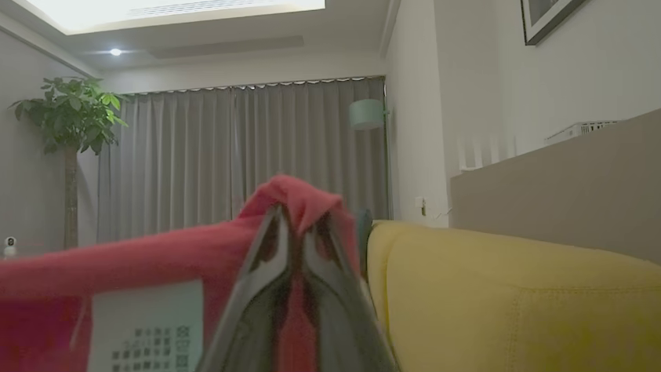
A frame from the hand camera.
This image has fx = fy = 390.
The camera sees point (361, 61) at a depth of four hundred centimetres.
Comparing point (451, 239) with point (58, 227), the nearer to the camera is point (451, 239).
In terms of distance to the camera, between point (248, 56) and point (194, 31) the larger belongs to point (248, 56).
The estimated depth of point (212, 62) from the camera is four hundred six centimetres.
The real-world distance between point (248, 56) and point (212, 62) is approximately thirty-nine centimetres.
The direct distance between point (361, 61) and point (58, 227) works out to three hundred thirty centimetres.
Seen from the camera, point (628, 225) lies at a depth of sixty-nine centimetres.
